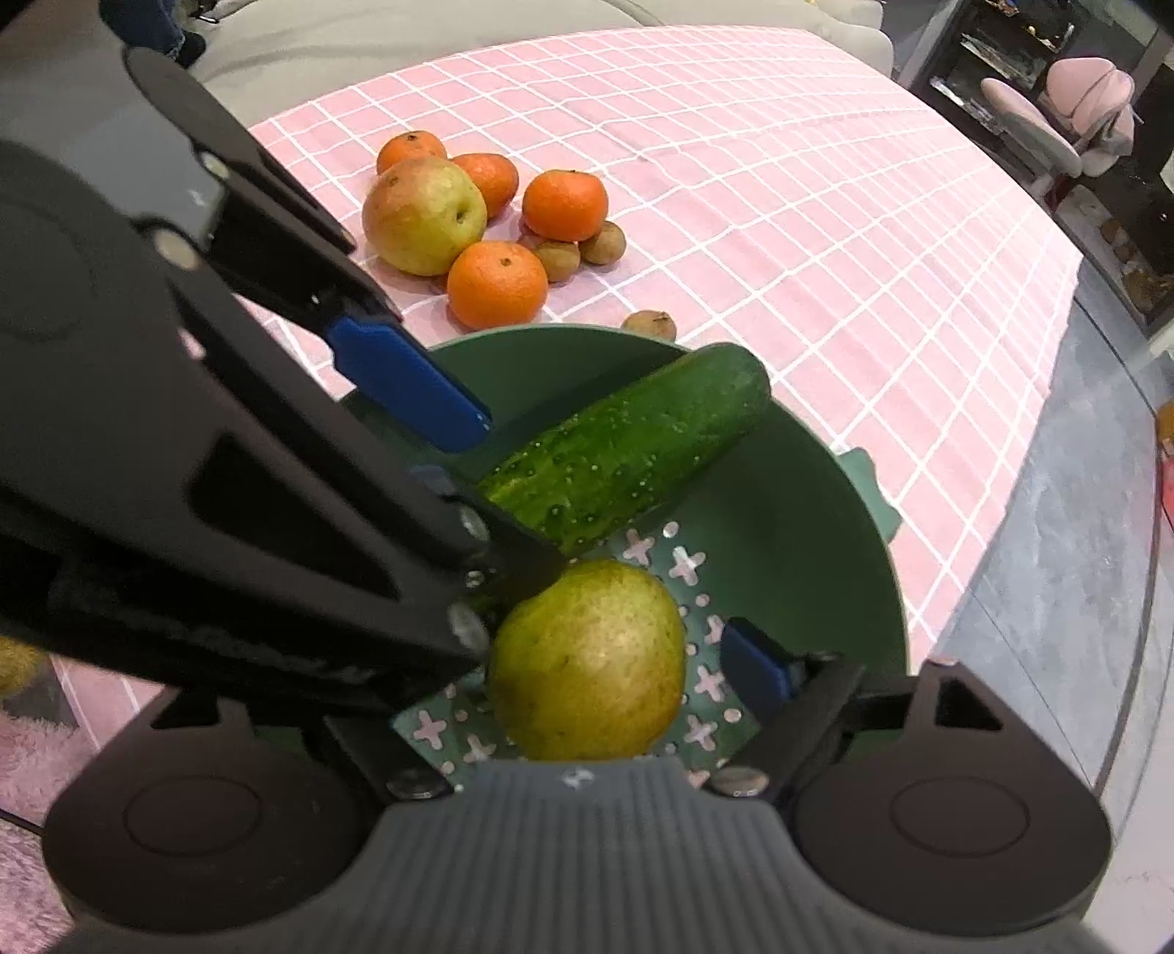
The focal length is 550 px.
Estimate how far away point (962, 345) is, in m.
0.331
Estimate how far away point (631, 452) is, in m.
0.151
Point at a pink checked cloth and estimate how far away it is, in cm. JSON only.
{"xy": [805, 213], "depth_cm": 35.4}
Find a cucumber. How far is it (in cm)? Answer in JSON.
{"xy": [617, 459], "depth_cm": 15.1}
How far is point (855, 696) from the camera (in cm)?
8.3
